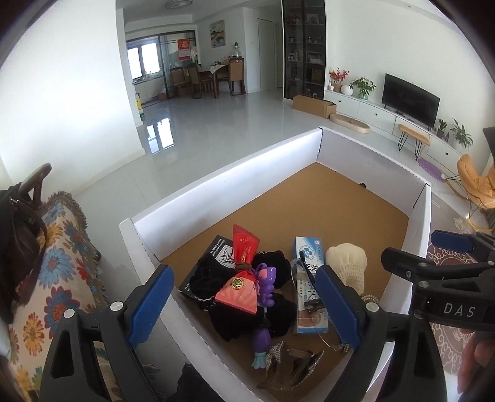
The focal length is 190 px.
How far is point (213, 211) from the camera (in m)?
0.312
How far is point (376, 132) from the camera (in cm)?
206.5
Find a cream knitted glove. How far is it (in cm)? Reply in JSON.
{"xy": [346, 258], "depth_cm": 22.6}
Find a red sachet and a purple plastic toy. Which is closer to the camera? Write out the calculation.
Red sachet: pixel (246, 243), depth ≈ 23.3 cm
Purple plastic toy: pixel (265, 274), depth ≈ 20.4 cm
Comparison: 20.4 < 23.3
Closer to the camera: purple plastic toy
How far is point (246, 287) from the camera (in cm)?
18.6
